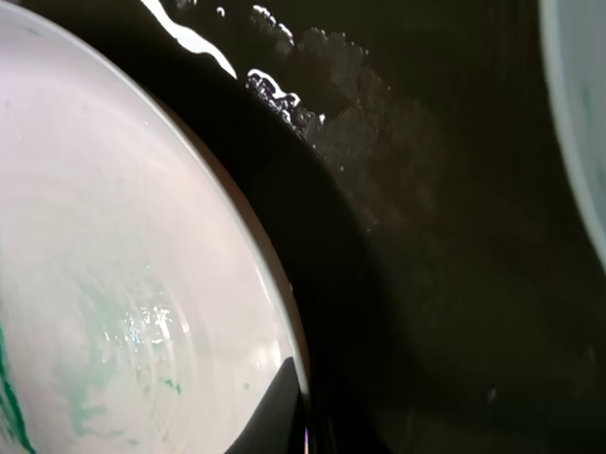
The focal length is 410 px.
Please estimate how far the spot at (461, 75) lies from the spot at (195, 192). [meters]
0.065 meters
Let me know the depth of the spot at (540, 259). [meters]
0.078 meters
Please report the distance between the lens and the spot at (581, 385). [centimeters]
8.1 centimeters
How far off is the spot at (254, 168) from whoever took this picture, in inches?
3.7 inches
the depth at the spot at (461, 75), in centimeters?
7.6 centimeters
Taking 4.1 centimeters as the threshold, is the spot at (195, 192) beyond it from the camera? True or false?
true
